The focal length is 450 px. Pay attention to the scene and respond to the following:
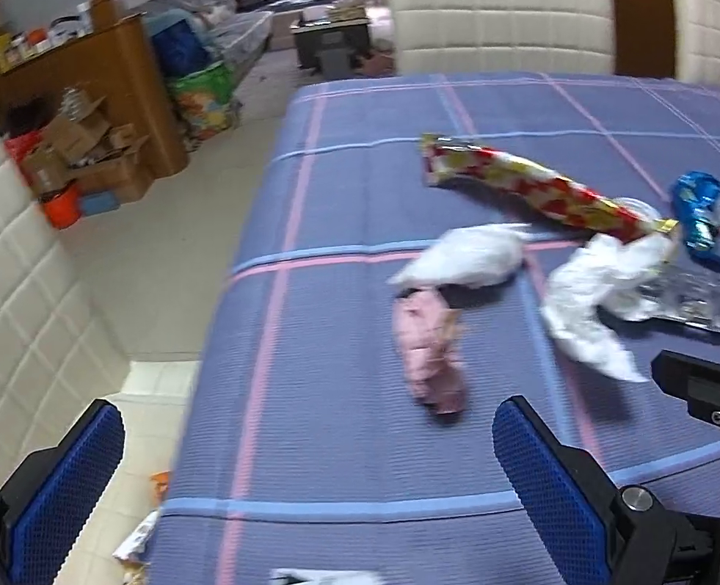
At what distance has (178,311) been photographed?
4.647ft

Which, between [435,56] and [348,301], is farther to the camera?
[435,56]

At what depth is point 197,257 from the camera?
1624mm

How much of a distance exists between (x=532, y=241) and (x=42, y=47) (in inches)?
99.72

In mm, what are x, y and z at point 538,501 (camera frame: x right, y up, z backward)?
(40, -45, -86)

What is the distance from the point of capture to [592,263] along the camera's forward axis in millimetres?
222

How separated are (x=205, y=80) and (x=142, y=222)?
3.240 feet

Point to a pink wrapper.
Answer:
[431,354]

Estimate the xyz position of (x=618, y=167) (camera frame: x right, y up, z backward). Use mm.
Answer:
(235, 109, -350)

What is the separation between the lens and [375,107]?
0.489 metres

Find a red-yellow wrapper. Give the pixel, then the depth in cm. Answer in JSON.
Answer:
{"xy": [537, 193], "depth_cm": 29.0}

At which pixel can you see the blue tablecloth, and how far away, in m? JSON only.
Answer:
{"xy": [310, 325], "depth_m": 0.255}

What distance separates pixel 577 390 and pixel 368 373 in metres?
0.107

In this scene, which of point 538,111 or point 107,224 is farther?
point 107,224

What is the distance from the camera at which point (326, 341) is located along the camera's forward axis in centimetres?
24.6

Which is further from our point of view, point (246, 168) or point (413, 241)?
point (246, 168)

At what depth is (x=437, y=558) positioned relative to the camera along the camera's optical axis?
15.5cm

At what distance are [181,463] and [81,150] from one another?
2171 mm

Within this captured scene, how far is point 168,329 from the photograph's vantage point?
4.477 ft

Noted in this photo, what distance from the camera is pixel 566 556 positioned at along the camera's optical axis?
7.1 cm
